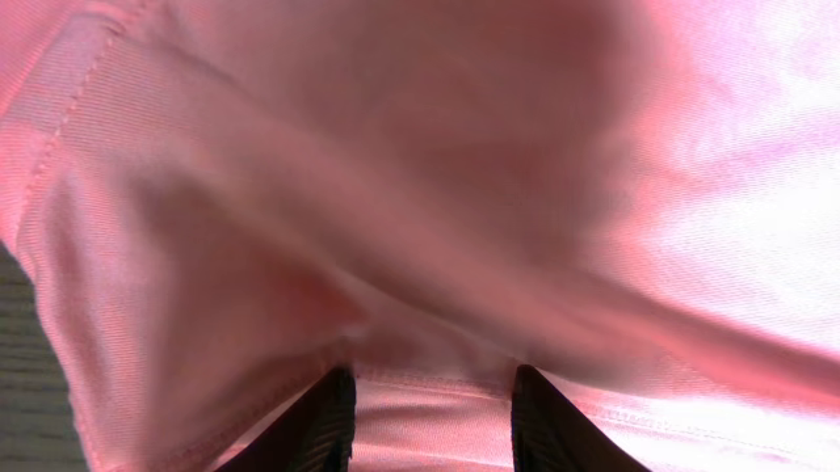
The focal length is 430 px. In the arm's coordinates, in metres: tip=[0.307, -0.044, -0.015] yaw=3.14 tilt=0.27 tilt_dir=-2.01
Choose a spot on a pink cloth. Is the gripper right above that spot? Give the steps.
Pink cloth: at (436, 192)
Spot straight below the gripper: (419, 385)
Offset right in the picture ≈ 0.003 m
Offset up in the picture ≈ 0.044 m
Picture right, in the arm's axes = (cos(yaw), sin(yaw)) = (cos(3.14), sin(3.14)) = (-1.000, 0.002)
Picture up, in the arm's axes = (-sin(yaw), cos(yaw)) = (-0.002, -1.000)
Move = offset right * picture right + offset up * picture up = 0.003 * (-1.000, 0.002) + 0.044 * (-0.002, -1.000) = (-0.003, -0.044) m
Goal = tip + move = (0.307, -0.044) + (-0.003, -0.044) = (0.304, -0.088) m
Distance to move = sqrt((-0.003)^2 + (-0.044)^2) = 0.044 m
Lined up (within 0.02 m)? 0.044 >= 0.02, so no
